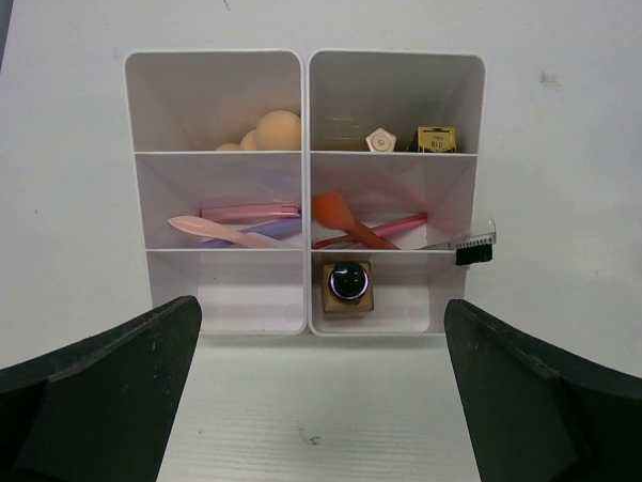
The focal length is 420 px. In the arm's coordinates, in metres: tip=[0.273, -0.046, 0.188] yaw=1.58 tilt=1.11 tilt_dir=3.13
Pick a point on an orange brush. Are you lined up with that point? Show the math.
Orange brush: at (331, 210)
Where the gripper would land if it went straight down: (325, 332)
Offset right in the picture: about 0.004 m
Offset up in the picture: about 0.064 m
Picture right, in the arm's axes = (cos(yaw), sin(yaw)) = (cos(1.58), sin(1.58)) = (-0.009, 1.000)
Picture up, in the arm's axes = (-sin(yaw), cos(yaw)) = (-1.000, -0.009)
Move = offset right * picture right + offset up * picture up = 0.004 * (-0.009, 1.000) + 0.064 * (-1.000, -0.009) = (-0.064, 0.003) m
Target = tip + move = (0.273, -0.046) + (-0.064, 0.003) = (0.209, -0.043) m
Length of the move = sqrt((-0.064)^2 + 0.003^2) = 0.064 m
Lined up (within 0.02 m)? 0.064 >= 0.02, so no
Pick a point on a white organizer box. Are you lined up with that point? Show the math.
White organizer box: at (196, 102)
Where the gripper would land if it went straight down: (325, 332)
Offset right in the picture: about -0.081 m
Offset up in the picture: about 0.136 m
Picture right, in the arm's axes = (cos(yaw), sin(yaw)) = (cos(1.58), sin(1.58)) = (-0.009, 1.000)
Picture up, in the arm's axes = (-sin(yaw), cos(yaw)) = (-1.000, -0.009)
Move = offset right * picture right + offset up * picture up = -0.081 * (-0.009, 1.000) + 0.136 * (-1.000, -0.009) = (-0.135, -0.082) m
Target = tip + move = (0.273, -0.046) + (-0.135, -0.082) = (0.138, -0.128) m
Length of the move = sqrt((-0.135)^2 + (-0.082)^2) = 0.158 m
Lined up (within 0.02 m)? 0.158 >= 0.02, so no
